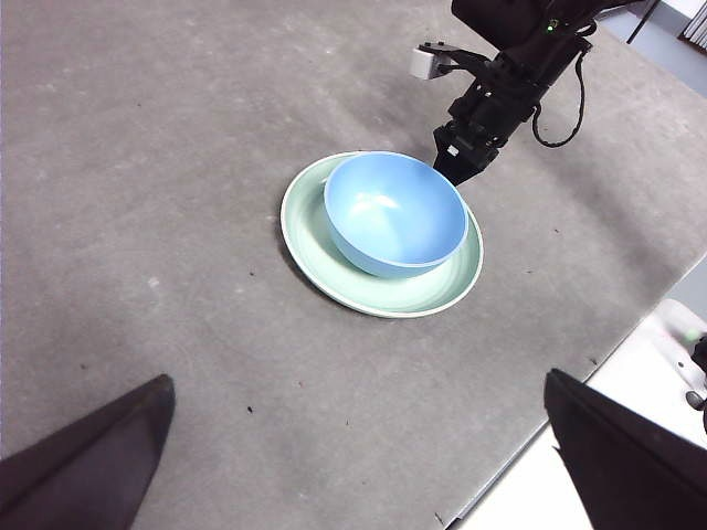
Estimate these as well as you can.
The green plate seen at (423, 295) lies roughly 35.6 cm from the fingertips.
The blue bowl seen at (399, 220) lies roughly 40.0 cm from the fingertips.
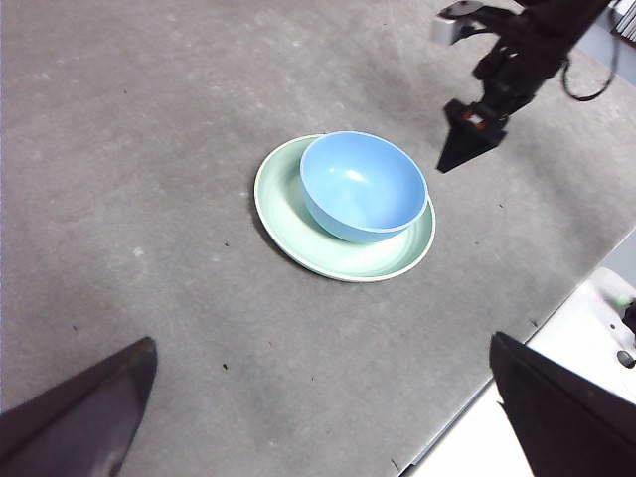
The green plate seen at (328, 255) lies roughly 33.7 cm from the fingertips.
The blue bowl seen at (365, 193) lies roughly 40.3 cm from the fingertips.
